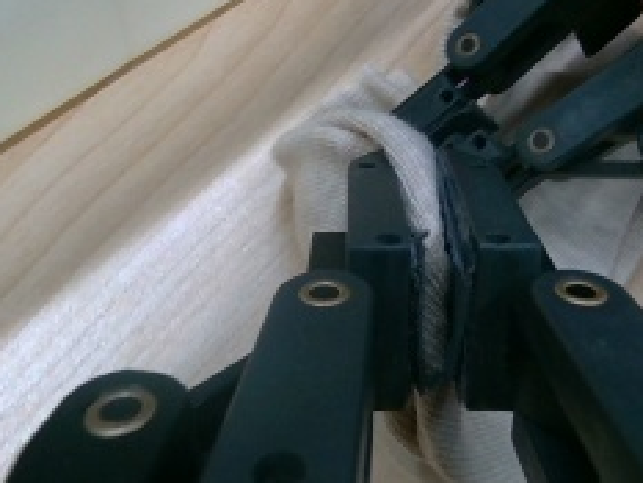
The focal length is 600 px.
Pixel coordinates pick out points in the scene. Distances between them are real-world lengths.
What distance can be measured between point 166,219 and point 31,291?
0.110ft

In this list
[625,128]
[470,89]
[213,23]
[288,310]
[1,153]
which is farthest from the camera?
[213,23]

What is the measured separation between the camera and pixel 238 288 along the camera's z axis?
14.5 centimetres

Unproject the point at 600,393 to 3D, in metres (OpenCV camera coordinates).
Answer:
(0.025, 0.014, 0.053)

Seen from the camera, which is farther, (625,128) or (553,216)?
(553,216)

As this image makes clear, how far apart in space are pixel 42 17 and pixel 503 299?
12.0cm

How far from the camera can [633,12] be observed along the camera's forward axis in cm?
14.1

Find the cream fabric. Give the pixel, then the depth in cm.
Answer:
[335, 150], 12.3 cm

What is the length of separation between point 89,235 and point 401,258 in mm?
97

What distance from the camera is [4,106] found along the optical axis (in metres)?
0.147

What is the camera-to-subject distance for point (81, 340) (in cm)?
13.7

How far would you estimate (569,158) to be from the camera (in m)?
0.110

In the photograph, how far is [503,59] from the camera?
0.421 feet

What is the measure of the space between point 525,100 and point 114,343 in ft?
0.425

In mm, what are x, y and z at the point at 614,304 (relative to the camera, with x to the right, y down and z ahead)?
(33, 7, 66)

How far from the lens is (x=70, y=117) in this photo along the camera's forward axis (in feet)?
0.539

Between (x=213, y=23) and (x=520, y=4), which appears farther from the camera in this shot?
(x=213, y=23)

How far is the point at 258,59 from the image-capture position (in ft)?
0.585
